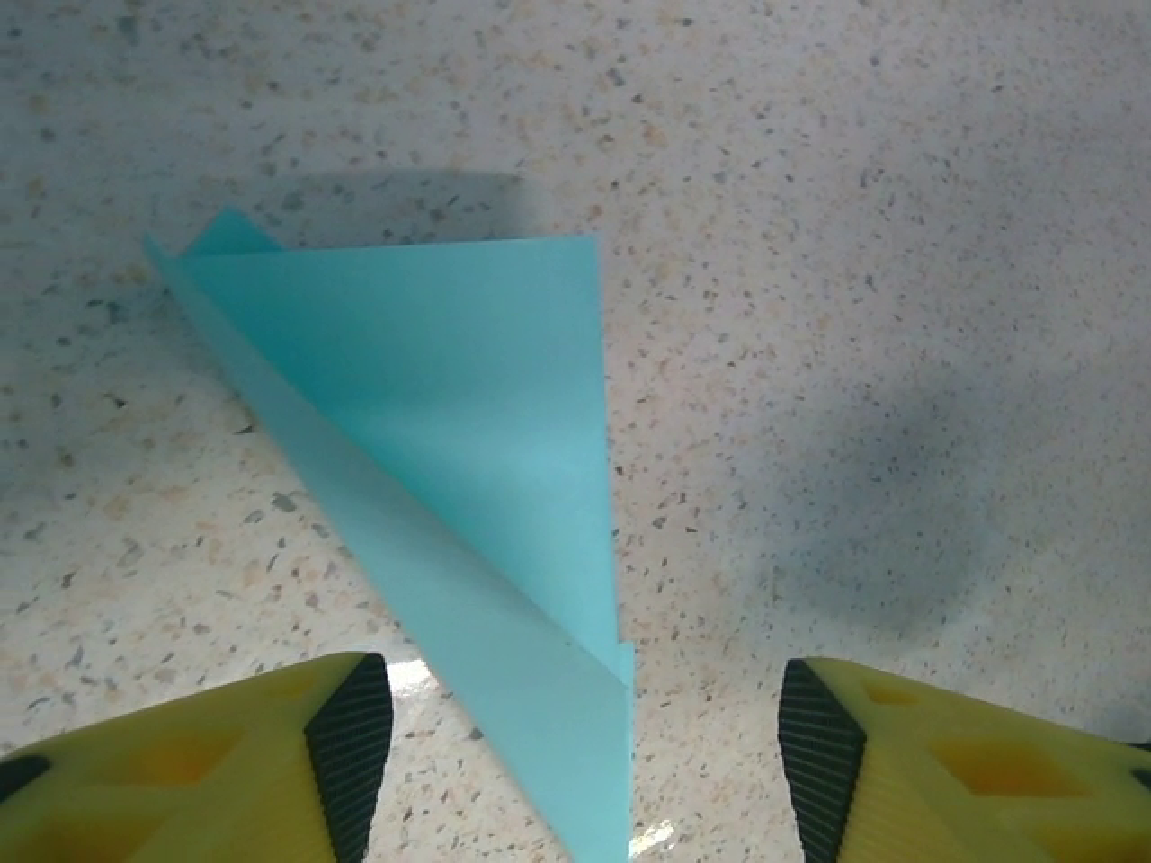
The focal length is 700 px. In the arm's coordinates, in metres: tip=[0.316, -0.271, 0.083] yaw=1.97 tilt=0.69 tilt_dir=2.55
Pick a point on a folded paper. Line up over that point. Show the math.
Folded paper: at (468, 450)
Spot straight below the gripper: (397, 555)
Offset right in the image ~ 0.017 m
Offset up in the image ~ 0.022 m
Image right, in the arm's axes = (cos(yaw), sin(yaw)) = (cos(1.97), sin(1.97)) = (-0.389, 0.921)
Image up, in the arm's axes = (-sin(yaw), cos(yaw)) = (-0.921, -0.389)
Move = offset right * image right + offset up * image up = 0.017 * (-0.389, 0.921) + 0.022 * (-0.921, -0.389) = (-0.027, 0.007) m
Target = tip + move = (0.316, -0.271) + (-0.027, 0.007) = (0.289, -0.264) m
Length of the move = sqrt((-0.027)**2 + 0.007**2) = 0.028 m
Already lined up (within 0.02 m)? 0.028 >= 0.02, so no
